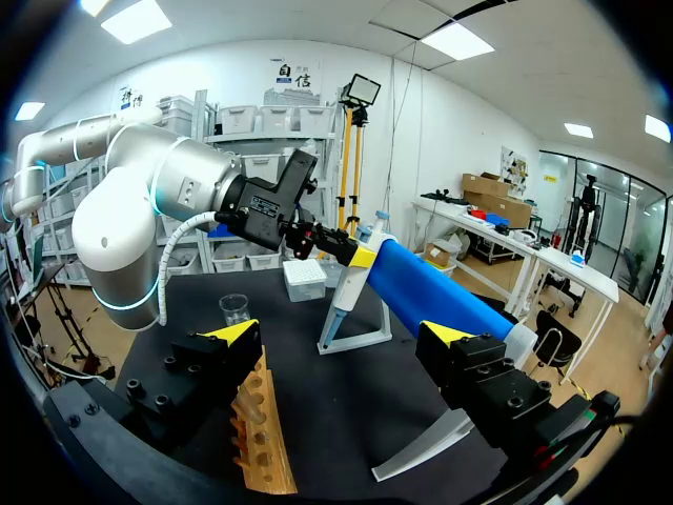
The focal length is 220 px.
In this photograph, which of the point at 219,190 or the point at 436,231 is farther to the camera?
the point at 436,231

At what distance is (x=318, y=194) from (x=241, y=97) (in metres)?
1.377

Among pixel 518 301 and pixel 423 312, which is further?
pixel 518 301

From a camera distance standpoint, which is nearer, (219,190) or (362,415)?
(219,190)

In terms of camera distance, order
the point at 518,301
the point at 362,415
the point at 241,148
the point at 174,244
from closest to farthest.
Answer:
the point at 174,244
the point at 362,415
the point at 518,301
the point at 241,148

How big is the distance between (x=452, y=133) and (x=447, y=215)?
1583 millimetres

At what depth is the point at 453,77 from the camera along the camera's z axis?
7.047 ft

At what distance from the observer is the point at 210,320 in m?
0.471

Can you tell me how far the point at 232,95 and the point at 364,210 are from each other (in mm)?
2003

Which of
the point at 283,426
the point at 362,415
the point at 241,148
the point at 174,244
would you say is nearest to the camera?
the point at 174,244

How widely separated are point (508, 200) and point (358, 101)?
7.550 ft

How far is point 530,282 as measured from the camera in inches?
45.33

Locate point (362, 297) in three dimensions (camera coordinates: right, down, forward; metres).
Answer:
(0.061, 0.146, 0.621)

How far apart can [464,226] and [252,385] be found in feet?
6.469

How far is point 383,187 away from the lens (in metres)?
2.554

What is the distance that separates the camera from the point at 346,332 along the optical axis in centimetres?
48.5

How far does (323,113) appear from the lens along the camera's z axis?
1.584 metres

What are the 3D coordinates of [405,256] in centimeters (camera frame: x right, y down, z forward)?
(7.4, 1.2, 24.8)

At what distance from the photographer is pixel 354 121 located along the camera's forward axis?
1.734 m

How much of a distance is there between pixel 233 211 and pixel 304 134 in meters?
1.663

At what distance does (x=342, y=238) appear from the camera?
0.858 ft

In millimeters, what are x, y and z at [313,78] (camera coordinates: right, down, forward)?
(-290, -1793, 1871)

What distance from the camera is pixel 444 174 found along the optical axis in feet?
9.119
